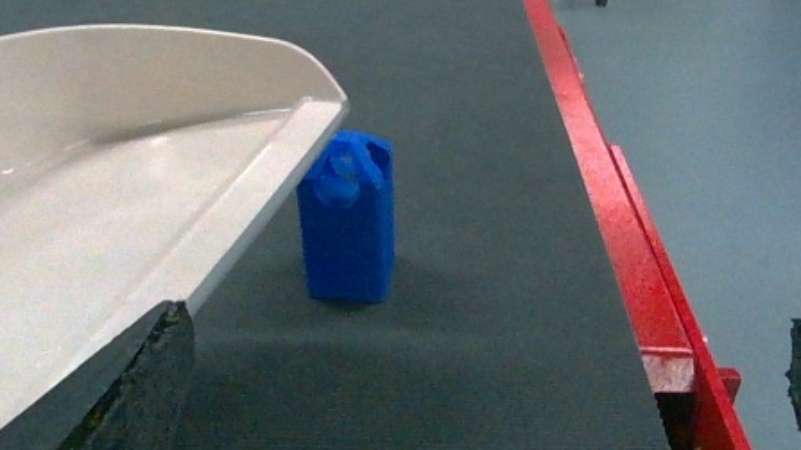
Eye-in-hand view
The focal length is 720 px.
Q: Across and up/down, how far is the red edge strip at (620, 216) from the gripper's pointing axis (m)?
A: It's 0.125 m right and 0.221 m down in the gripper's frame.
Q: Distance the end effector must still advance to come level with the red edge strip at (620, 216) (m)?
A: 0.326 m.
